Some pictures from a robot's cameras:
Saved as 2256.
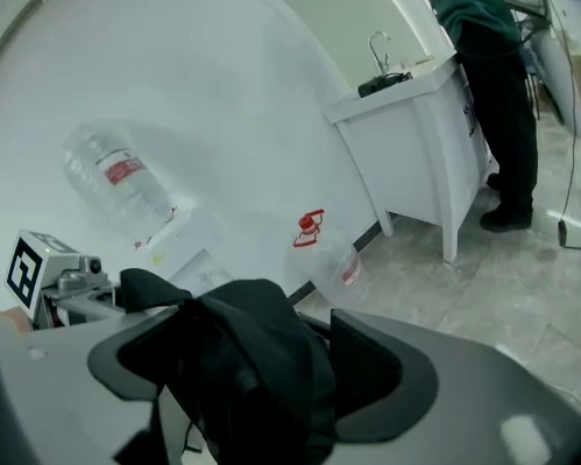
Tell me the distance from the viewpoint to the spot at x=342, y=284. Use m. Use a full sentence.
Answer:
Seen from the camera, the spot at x=342, y=284 lies at a depth of 0.82 m.
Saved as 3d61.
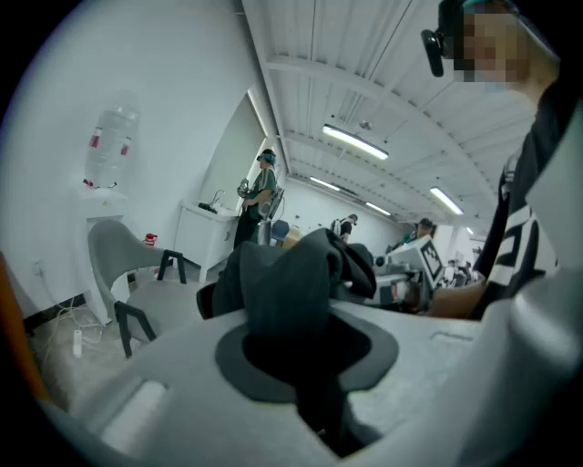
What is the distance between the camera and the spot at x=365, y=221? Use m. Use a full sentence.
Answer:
Measured from the camera, the spot at x=365, y=221 is 5.28 m away.
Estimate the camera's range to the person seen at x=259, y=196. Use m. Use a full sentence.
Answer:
The distance from the camera to the person seen at x=259, y=196 comes out to 1.47 m.
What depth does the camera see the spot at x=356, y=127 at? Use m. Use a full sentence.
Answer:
The spot at x=356, y=127 is at a depth of 2.01 m.
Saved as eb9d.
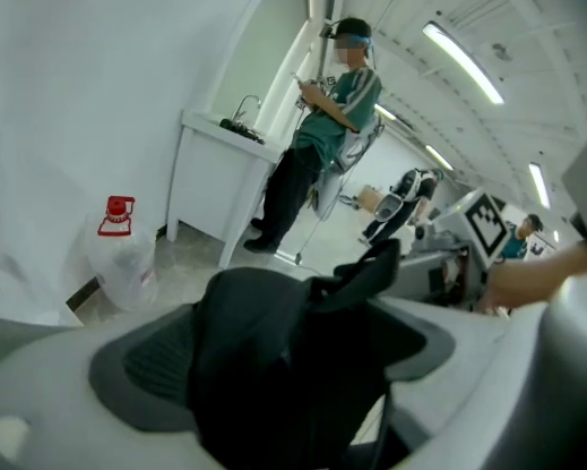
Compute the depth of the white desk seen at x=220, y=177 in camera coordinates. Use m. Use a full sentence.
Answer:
The white desk seen at x=220, y=177 is at a depth of 0.79 m.
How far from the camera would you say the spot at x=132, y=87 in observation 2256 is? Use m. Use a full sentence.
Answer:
The depth at the spot at x=132, y=87 in observation 2256 is 0.42 m.
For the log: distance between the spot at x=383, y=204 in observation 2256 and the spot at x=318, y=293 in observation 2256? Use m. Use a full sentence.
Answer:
distance from the spot at x=383, y=204 in observation 2256 to the spot at x=318, y=293 in observation 2256 is roughly 0.64 m
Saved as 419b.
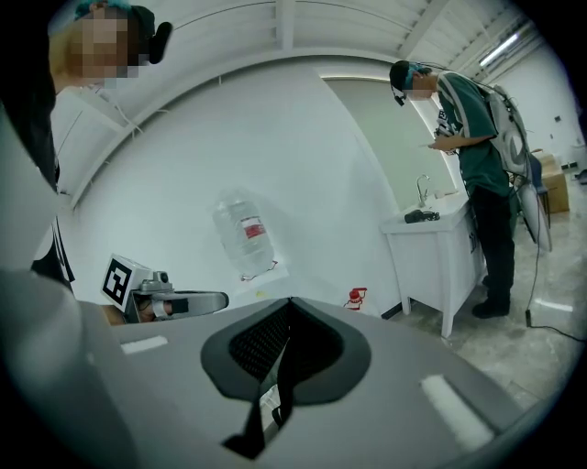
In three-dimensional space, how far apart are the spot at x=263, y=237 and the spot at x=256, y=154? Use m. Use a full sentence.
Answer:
A string stretched from the spot at x=263, y=237 to the spot at x=256, y=154 would measure 0.63 m.
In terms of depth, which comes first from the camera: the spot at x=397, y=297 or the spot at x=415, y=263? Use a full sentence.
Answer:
Looking at the spot at x=397, y=297 and the spot at x=415, y=263, the camera sits closer to the spot at x=415, y=263.
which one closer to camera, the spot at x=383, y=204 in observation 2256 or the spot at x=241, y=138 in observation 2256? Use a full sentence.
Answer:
Comparing the spot at x=383, y=204 in observation 2256 and the spot at x=241, y=138 in observation 2256, the smaller distance from the camera belongs to the spot at x=241, y=138 in observation 2256.
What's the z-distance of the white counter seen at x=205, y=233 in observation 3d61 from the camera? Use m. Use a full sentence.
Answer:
The white counter seen at x=205, y=233 in observation 3d61 sits 1.31 m from the camera.
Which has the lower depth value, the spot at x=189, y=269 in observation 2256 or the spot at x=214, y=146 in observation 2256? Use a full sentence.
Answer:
Weighing the spot at x=189, y=269 in observation 2256 against the spot at x=214, y=146 in observation 2256 for camera distance, the nearer is the spot at x=189, y=269 in observation 2256.
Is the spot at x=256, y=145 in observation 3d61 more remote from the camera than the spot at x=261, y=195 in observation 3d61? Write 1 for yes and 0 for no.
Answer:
1
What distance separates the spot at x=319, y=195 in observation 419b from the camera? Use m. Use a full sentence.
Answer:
The camera is separated from the spot at x=319, y=195 in observation 419b by 0.94 m.
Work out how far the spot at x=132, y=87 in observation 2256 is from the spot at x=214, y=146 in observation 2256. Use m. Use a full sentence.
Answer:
The Euclidean distance from the spot at x=132, y=87 in observation 2256 to the spot at x=214, y=146 in observation 2256 measures 0.47 m.
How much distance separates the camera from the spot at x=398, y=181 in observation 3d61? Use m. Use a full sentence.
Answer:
In camera coordinates, the spot at x=398, y=181 in observation 3d61 has a depth of 3.08 m.
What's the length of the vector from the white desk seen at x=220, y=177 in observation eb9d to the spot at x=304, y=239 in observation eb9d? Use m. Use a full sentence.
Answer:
As the crow flies, the white desk seen at x=220, y=177 in observation eb9d to the spot at x=304, y=239 in observation eb9d is 1.33 m.
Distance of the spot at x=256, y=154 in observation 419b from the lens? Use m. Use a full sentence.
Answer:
Relative to the camera, the spot at x=256, y=154 in observation 419b sits at a depth of 0.92 m.
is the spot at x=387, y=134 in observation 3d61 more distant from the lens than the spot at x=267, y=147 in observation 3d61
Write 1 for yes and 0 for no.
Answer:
0
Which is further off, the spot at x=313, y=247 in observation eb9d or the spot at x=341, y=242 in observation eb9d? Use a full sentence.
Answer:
Given the spot at x=313, y=247 in observation eb9d and the spot at x=341, y=242 in observation eb9d, the farther one from the lens is the spot at x=341, y=242 in observation eb9d.
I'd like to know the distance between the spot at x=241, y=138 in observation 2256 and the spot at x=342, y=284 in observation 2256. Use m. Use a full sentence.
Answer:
From the spot at x=241, y=138 in observation 2256 to the spot at x=342, y=284 in observation 2256 it is 0.80 m.
